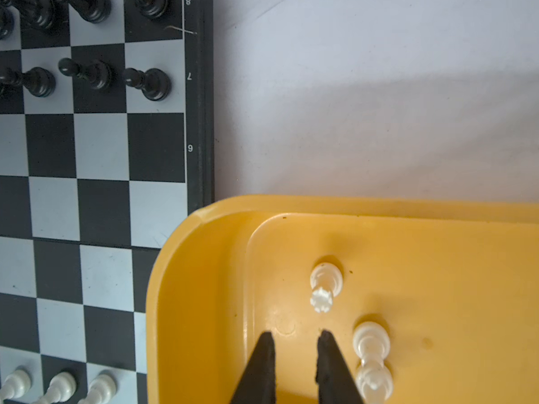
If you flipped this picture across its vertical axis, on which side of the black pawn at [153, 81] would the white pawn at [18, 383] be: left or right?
right
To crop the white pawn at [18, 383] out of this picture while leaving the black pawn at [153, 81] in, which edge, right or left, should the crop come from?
left
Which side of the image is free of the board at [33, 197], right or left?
right
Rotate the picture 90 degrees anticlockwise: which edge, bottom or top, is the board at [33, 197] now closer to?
bottom
